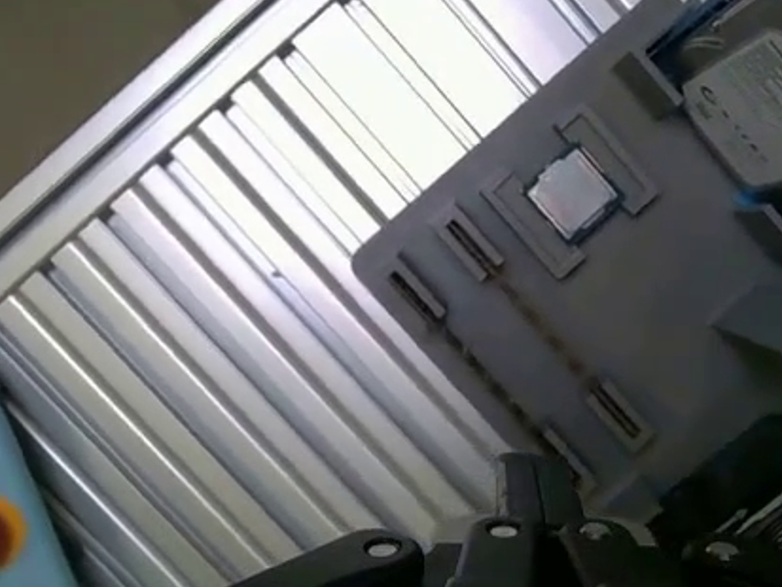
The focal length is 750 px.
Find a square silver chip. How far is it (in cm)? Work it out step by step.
Position in the image: (572, 190)
Edge pixels: (548, 166), (598, 221)
Apparent size = sqrt((598 - 548)^2 + (221 - 166)^2) = 74 px
True size ≈ 3.5 cm
Distance from the camera = focal length * true size / apparent size = 750 * 3.5 / 74 = 35.5 cm
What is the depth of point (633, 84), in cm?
35.3
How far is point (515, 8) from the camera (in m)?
0.365
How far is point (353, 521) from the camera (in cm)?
38.1
